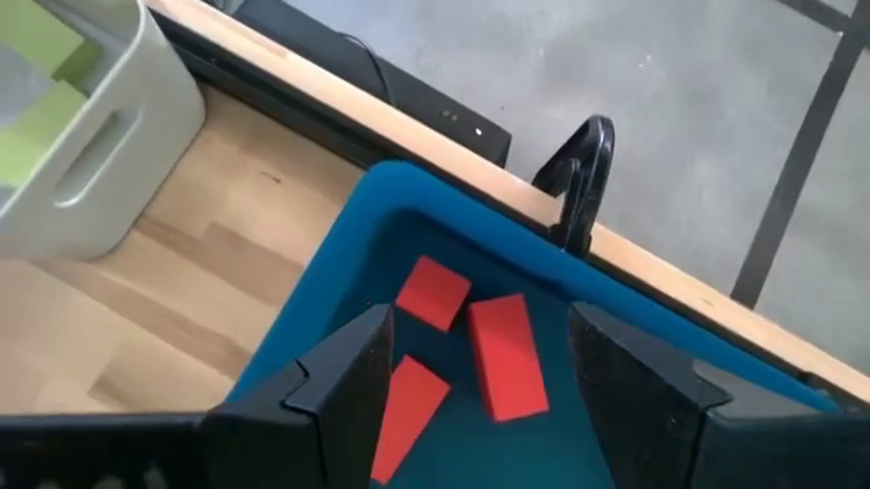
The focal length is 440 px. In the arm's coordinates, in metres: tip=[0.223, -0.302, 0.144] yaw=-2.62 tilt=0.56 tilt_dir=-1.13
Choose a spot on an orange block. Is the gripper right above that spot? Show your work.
Orange block: pixel (432, 292)
Where the gripper would land: (452, 328)
Error right in the image ≈ -0.010 m
Error up in the image ≈ 0.019 m
Image right, in the arm's axes = (cos(yaw), sin(yaw)) = (cos(-2.62), sin(-2.62)) = (-0.867, -0.498)
Image up, in the arm's axes = (-sin(yaw), cos(yaw)) = (0.498, -0.867)
Move = error right · image right + error up · image up = -0.010 · (-0.867, -0.498) + 0.019 · (0.498, -0.867) = (0.018, -0.011) m
New position = tip + move = (0.223, -0.302) + (0.018, -0.011) = (0.241, -0.313) m
Length of the move = √(0.018² + (-0.011)²) = 0.021 m
Lined up (within 0.02 m)? 0.021 ≥ 0.02, so no
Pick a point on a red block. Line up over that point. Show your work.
Red block: pixel (509, 367)
Where the gripper would land: (452, 328)
Error right in the image ≈ 0.029 m
Error up in the image ≈ -0.020 m
Image right, in the arm's axes = (cos(yaw), sin(yaw)) = (cos(-2.62), sin(-2.62)) = (-0.867, -0.498)
Image up, in the arm's axes = (-sin(yaw), cos(yaw)) = (0.498, -0.867)
Move = error right · image right + error up · image up = 0.029 · (-0.867, -0.498) + (-0.020) · (0.498, -0.867) = (-0.035, 0.003) m
New position = tip + move = (0.223, -0.302) + (-0.035, 0.003) = (0.188, -0.299) m
Length of the move = √((-0.035)² + 0.003²) = 0.035 m
Lined up before the move (within 0.02 m)? 0.035 ≥ 0.02, so no
